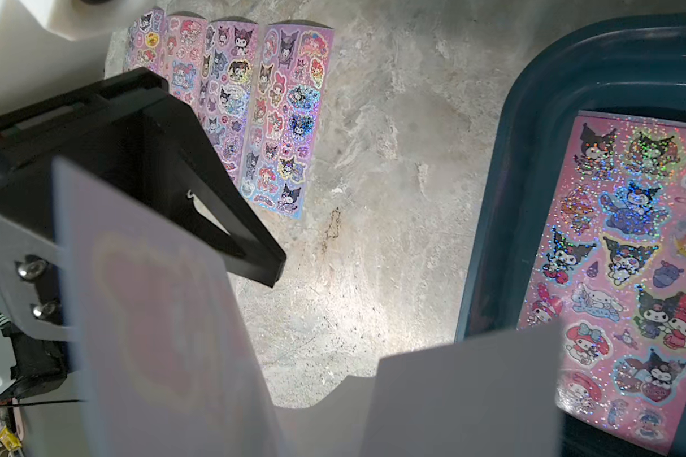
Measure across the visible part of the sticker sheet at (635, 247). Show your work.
True size ~ 17.3 cm
Endpoints: (575, 416), (681, 123)
Size in pixels = sqrt((681 - 575)**2 + (416 - 123)**2) = 312 px
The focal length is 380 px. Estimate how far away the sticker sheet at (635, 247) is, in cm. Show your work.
Distance = focal length * true size / size in pixels = 380 * 17.3 / 312 = 21.1 cm
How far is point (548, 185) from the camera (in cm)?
24.2
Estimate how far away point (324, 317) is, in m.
0.355
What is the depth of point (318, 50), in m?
0.344
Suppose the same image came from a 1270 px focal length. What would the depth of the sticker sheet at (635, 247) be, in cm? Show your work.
Distance = focal length * true size / size in pixels = 1270 * 17.3 / 312 = 70.4 cm
